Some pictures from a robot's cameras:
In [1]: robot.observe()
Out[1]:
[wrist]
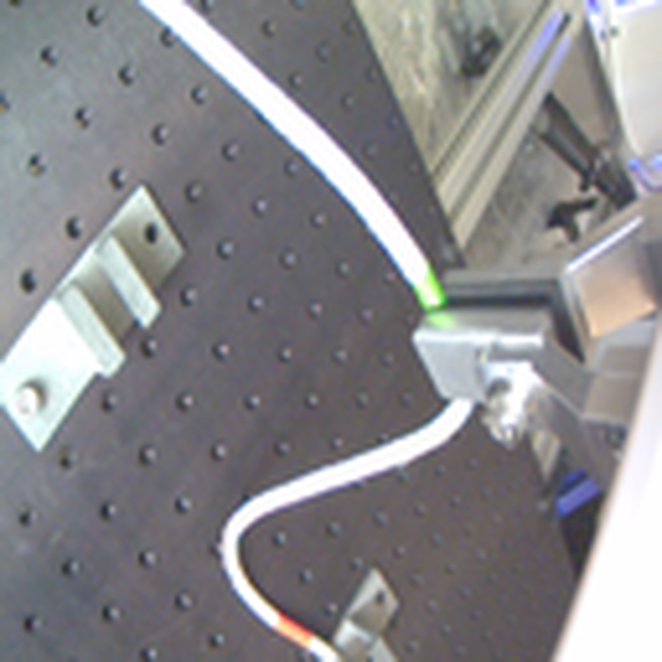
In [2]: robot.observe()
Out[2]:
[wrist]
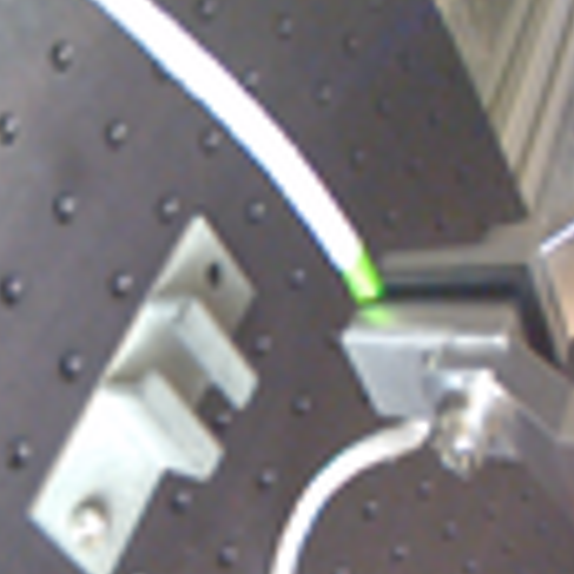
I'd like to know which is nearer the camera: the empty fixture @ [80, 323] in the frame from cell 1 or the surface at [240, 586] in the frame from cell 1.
That's the empty fixture @ [80, 323] in the frame from cell 1.
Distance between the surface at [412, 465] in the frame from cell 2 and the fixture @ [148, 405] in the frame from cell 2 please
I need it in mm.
Around 147 mm, point to point.
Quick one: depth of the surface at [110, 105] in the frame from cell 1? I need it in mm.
Approximately 213 mm.
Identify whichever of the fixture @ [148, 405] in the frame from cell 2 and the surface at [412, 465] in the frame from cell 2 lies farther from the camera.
The surface at [412, 465] in the frame from cell 2 is further.
